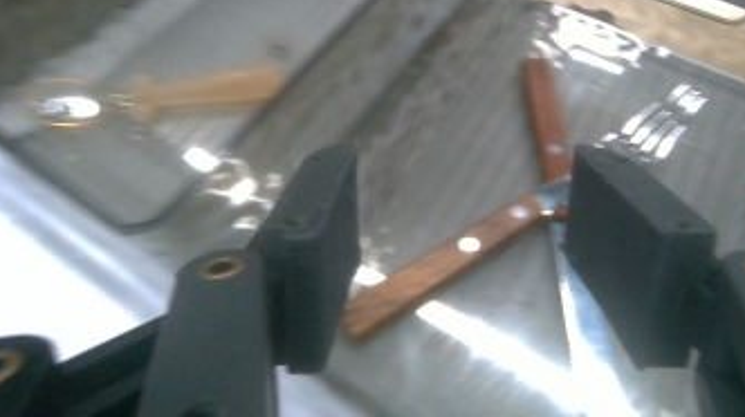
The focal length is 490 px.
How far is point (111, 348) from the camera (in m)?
0.061
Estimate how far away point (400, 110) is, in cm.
20.9
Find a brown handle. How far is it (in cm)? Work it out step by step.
Location: (384, 299)
Opposite edges: (346, 326), (535, 200)
Apparent size = sqrt((535 - 346)**2 + (326 - 200)**2) = 227 px
Physical size ~ 9.9 cm
Depth = focal length * physical size / apparent size = 490 * 9.9 / 227 = 21.4 cm
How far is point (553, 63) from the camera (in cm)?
28.9
